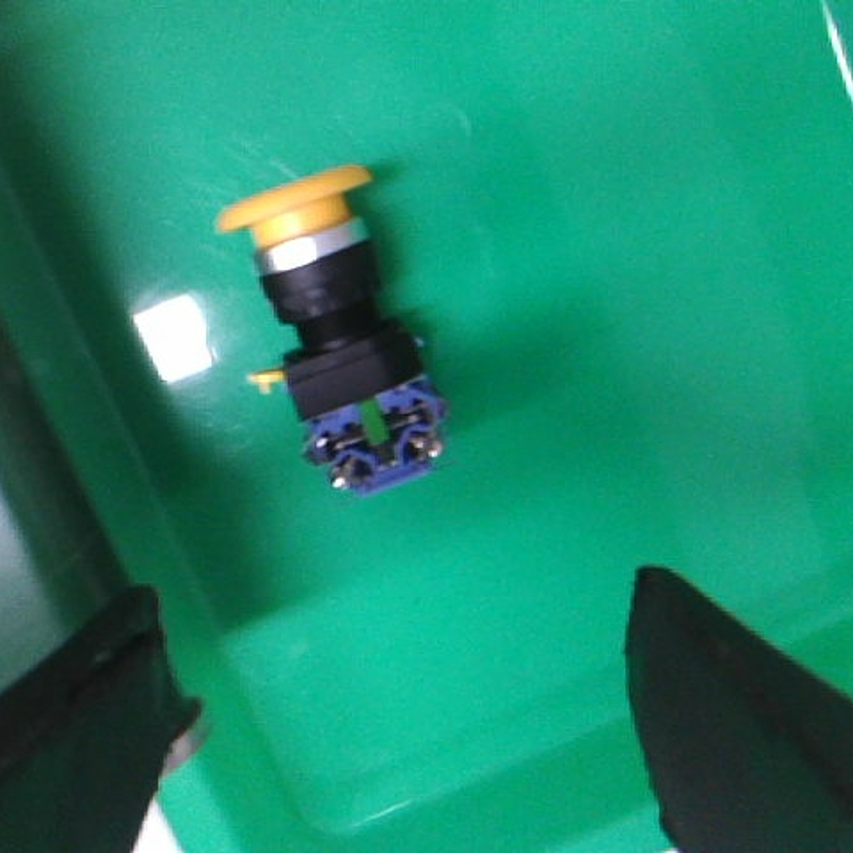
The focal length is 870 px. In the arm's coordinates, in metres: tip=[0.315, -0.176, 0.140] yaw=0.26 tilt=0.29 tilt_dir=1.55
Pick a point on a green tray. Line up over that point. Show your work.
Green tray: pixel (665, 223)
Spot straight below the gripper: (372, 504)
Offset right in the image ≈ 0.085 m
Offset up in the image ≈ 0.071 m
Image right, in the arm's axes = (cos(yaw), sin(yaw)) = (cos(0.26), sin(0.26)) = (0.966, 0.257)
Image up, in the arm's axes = (-sin(yaw), cos(yaw)) = (-0.257, 0.966)
Move = offset right * image right + offset up * image up = 0.085 * (0.966, 0.257) + 0.071 * (-0.257, 0.966) = (0.064, 0.090) m
New position = tip + move = (0.315, -0.176) + (0.064, 0.090) = (0.379, -0.086) m
Length of the move = sqrt(0.064^2 + 0.090^2) = 0.110 m
Lined up before moving (within 0.02 m)? 0.110 >= 0.02, so no
